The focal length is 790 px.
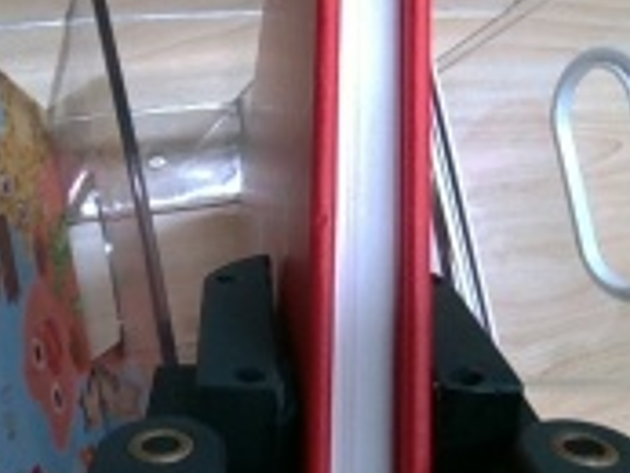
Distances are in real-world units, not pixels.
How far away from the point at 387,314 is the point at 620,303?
0.205 m

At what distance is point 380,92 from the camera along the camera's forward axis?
8.8cm

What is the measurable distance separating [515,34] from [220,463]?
0.256 meters

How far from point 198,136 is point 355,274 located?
263 mm

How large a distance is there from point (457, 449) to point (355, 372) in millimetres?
14

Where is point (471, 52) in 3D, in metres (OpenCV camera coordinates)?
(0.059, -0.070, 0.321)

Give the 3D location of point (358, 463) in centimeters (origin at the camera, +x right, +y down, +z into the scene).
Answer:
(0.4, 2.2, 7.6)

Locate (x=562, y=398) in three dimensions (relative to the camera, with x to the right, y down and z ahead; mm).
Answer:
(117, 78, 382)

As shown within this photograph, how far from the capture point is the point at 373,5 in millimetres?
89

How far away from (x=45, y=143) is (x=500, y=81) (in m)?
0.169

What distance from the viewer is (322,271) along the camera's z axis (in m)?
0.081

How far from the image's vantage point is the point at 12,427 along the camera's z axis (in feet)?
0.638

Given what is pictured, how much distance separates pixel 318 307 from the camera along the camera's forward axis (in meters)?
0.080

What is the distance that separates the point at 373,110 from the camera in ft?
0.285

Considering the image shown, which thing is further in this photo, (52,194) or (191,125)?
(191,125)

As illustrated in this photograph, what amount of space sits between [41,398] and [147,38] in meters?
0.171

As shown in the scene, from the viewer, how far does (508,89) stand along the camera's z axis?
303mm

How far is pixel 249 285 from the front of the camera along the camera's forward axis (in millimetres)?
112

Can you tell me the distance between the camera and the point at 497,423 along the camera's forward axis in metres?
0.081
